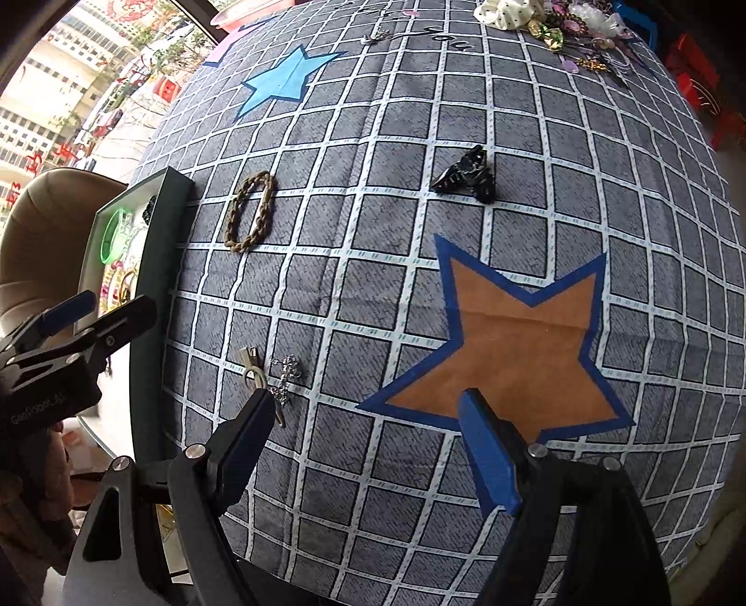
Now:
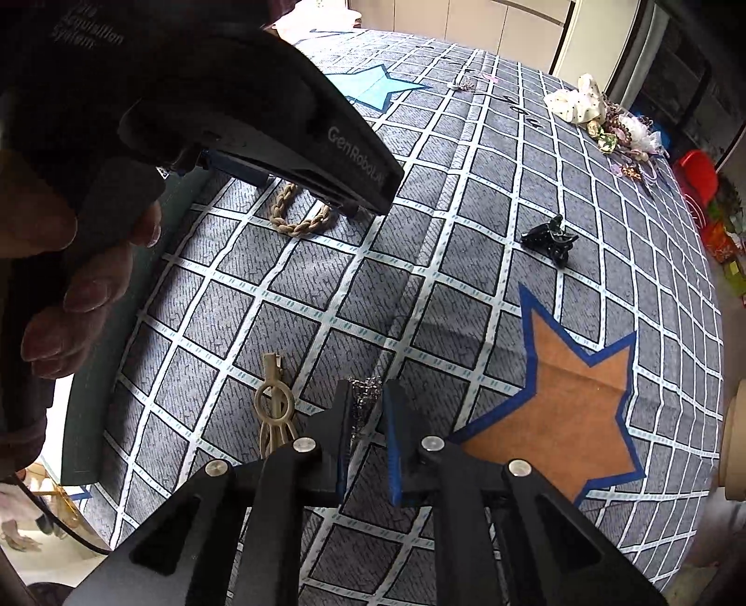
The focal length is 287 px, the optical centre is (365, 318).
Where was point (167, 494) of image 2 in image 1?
hidden
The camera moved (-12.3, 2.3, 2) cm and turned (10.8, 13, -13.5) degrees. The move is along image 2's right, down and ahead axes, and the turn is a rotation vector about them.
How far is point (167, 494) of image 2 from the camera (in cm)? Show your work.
Match in image 1: hidden, so can't triangulate
Depth by eye ~ 10.3 cm
